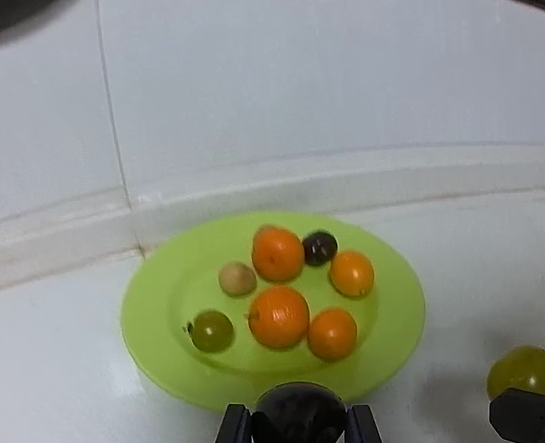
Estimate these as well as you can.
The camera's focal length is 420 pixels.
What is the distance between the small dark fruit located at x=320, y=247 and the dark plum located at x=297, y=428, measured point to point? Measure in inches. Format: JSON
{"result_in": 9.3}
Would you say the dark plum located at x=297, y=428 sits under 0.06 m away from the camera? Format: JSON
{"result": false}
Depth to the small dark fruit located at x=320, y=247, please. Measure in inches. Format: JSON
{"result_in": 13.1}
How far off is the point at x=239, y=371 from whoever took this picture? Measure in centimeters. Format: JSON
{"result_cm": 25.1}
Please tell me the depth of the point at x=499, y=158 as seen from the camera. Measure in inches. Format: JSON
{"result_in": 18.3}
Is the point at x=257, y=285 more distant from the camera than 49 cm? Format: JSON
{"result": false}
